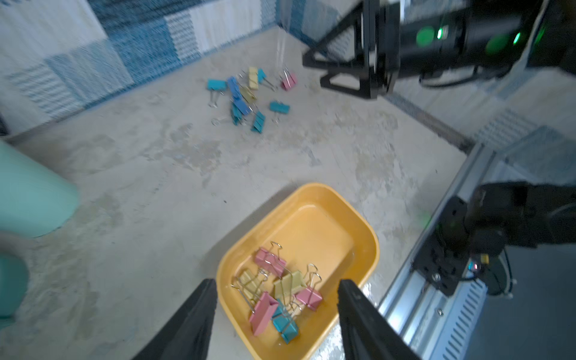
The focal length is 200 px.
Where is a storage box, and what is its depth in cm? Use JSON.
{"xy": [315, 224], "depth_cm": 38.2}
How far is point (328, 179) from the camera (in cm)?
43.1
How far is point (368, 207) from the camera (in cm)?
40.9
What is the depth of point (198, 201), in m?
0.387
